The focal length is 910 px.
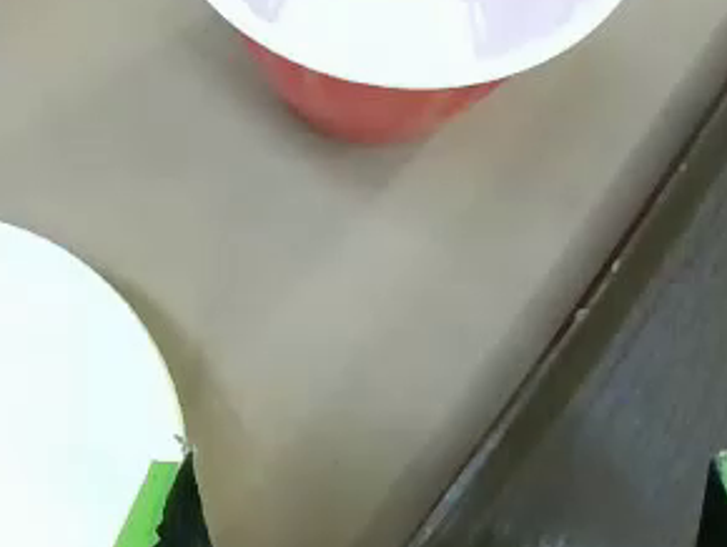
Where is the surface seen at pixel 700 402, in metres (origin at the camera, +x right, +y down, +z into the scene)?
(0.098, 0.039, 0.253)

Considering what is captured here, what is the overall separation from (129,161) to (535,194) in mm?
118

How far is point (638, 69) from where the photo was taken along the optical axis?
26.7cm

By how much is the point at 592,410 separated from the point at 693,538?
50mm

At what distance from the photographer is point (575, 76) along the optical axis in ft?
0.871

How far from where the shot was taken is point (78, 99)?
257 mm

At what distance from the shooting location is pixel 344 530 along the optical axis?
0.812 feet

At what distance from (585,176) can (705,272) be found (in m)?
0.046

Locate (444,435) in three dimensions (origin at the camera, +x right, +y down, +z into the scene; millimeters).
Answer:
(22, 45, 252)

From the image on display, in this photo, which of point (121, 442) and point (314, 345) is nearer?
point (121, 442)

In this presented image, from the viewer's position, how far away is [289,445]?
24.9cm

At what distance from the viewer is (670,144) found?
265 millimetres

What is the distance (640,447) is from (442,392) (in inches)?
2.36

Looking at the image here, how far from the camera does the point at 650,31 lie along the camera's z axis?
26.9cm

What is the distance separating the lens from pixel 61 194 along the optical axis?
9.99 inches

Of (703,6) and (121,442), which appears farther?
(703,6)

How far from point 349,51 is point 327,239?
2.13 inches

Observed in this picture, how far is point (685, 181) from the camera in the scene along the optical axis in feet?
0.834

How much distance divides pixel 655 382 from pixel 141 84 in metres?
0.174

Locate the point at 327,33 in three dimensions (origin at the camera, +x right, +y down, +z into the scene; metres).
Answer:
(-0.011, -0.068, 0.254)
